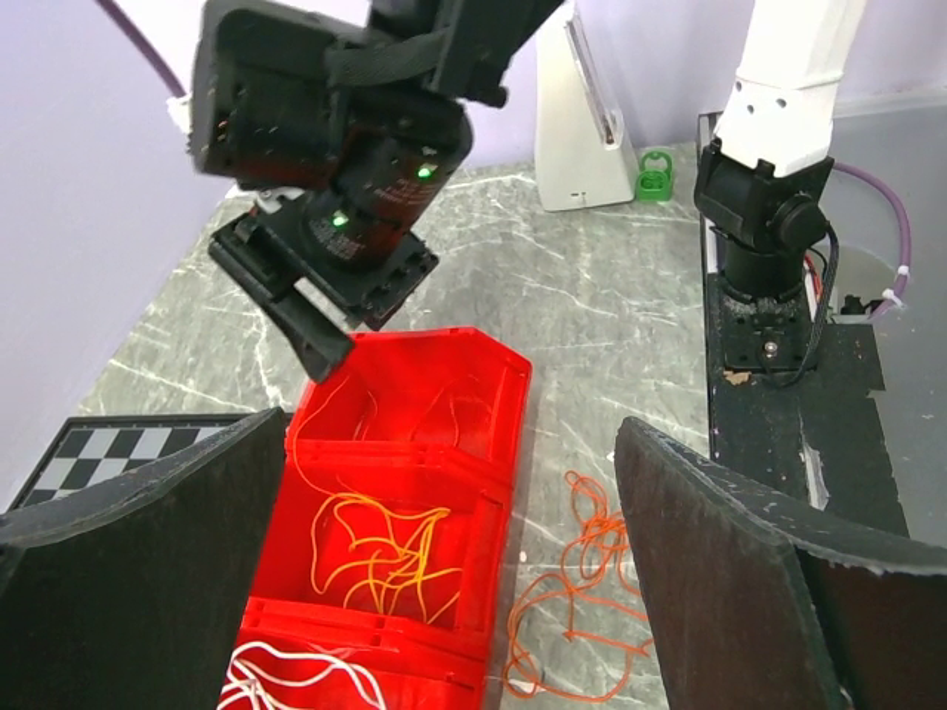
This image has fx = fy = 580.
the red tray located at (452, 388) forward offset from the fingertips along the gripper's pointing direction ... 24.1cm
